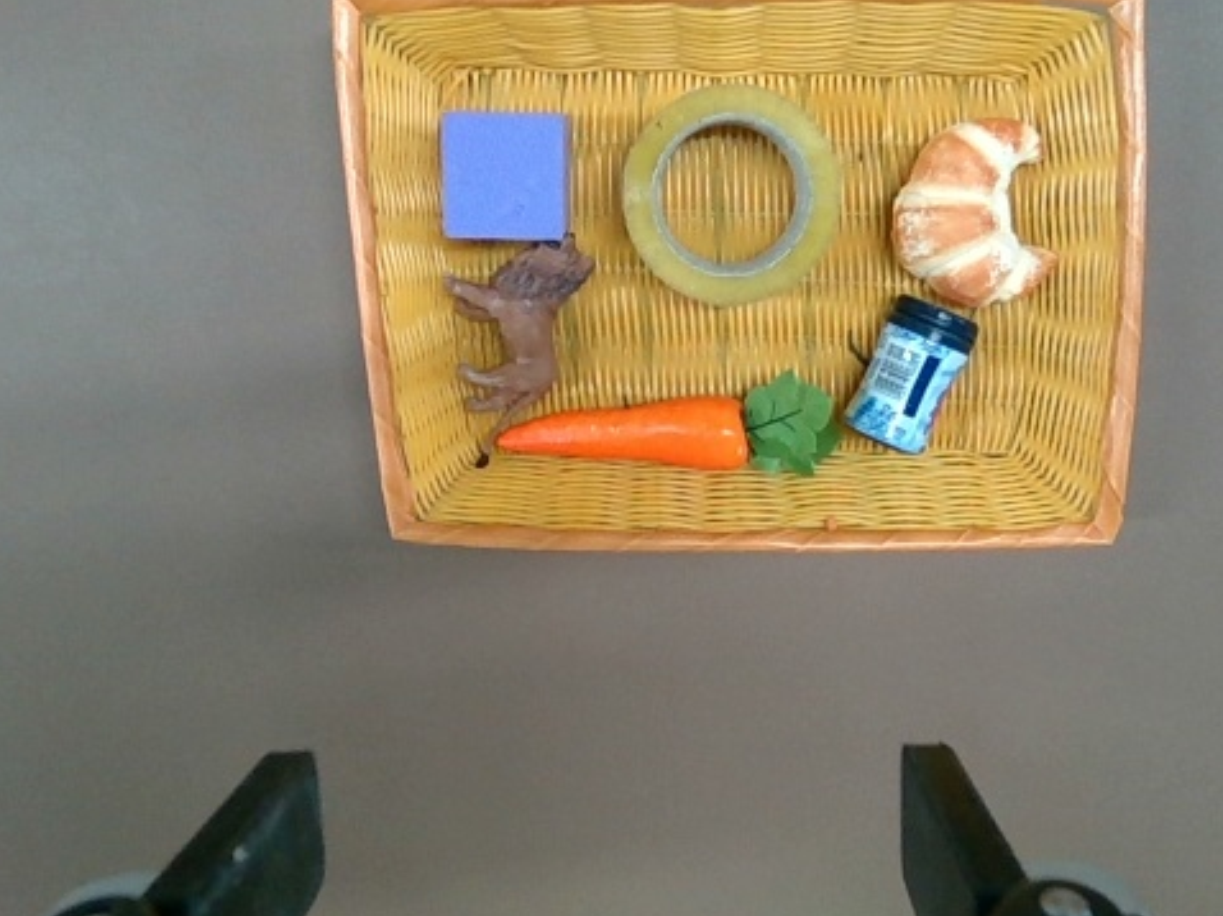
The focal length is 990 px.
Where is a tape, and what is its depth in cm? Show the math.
Pixel: (761, 111)
Opposite edges: (654, 273), (808, 119)
Size in pixels = sqrt((808 - 654)**2 + (273 - 119)**2) = 218 px
Real size ~ 10.9 cm
Depth = focal length * real size / size in pixels = 990 * 10.9 / 218 = 49.5 cm
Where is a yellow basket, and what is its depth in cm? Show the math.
Pixel: (891, 60)
Opposite edges: (355, 267), (1141, 262)
Size in pixels = sqrt((1141 - 355)**2 + (267 - 262)**2) = 786 px
Real size ~ 39.3 cm
Depth = focal length * real size / size in pixels = 990 * 39.3 / 786 = 49.5 cm
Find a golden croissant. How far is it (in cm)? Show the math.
Pixel: (955, 226)
Opposite edges: (957, 123), (981, 305)
Size in pixels = sqrt((981 - 957)**2 + (305 - 123)**2) = 184 px
Real size ~ 9.5 cm
Depth = focal length * real size / size in pixels = 990 * 9.5 / 184 = 51.1 cm
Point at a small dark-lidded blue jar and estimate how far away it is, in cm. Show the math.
Pixel: (924, 346)
Opposite edges: (880, 442), (942, 307)
Size in pixels = sqrt((942 - 880)**2 + (442 - 307)**2) = 149 px
Real size ~ 7.8 cm
Depth = focal length * real size / size in pixels = 990 * 7.8 / 149 = 51.8 cm
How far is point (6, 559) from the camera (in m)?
0.596
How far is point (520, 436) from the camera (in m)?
0.559
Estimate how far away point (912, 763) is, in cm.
14.1
